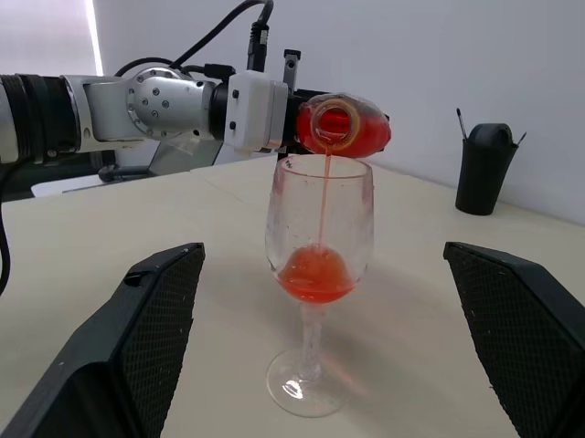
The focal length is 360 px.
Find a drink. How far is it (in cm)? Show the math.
Pixel: (315, 276)
Edge pixels: (286, 290), (343, 261)
Size in pixels = sqrt((343 - 286)^2 + (290 - 261)^2) = 64 px
Real size ≈ 4.2 cm
Distance from the camera = focal length * real size / size in pixels = 360 * 4.2 / 64 = 23.6 cm
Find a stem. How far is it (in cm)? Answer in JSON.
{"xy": [312, 312], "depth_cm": 25.3}
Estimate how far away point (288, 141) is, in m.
0.28
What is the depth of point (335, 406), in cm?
26.9
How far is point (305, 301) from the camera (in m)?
0.23
